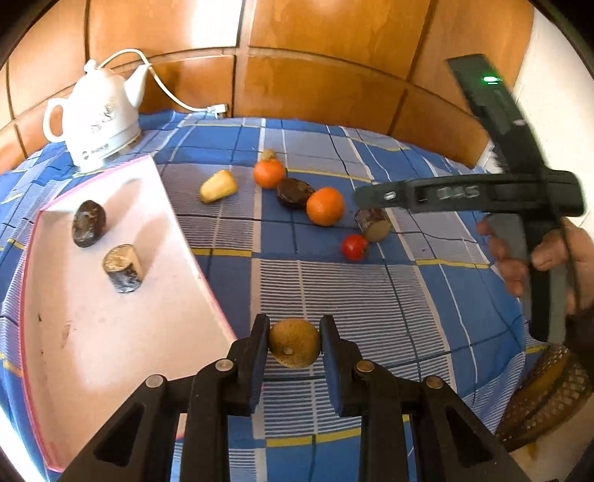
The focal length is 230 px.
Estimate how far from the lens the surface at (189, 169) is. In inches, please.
~11.0 in
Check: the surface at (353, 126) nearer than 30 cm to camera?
no
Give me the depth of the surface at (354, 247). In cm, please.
~21.3 cm
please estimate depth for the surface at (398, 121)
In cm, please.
~50.0 cm
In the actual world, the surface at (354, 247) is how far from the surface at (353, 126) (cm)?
~42.4 cm
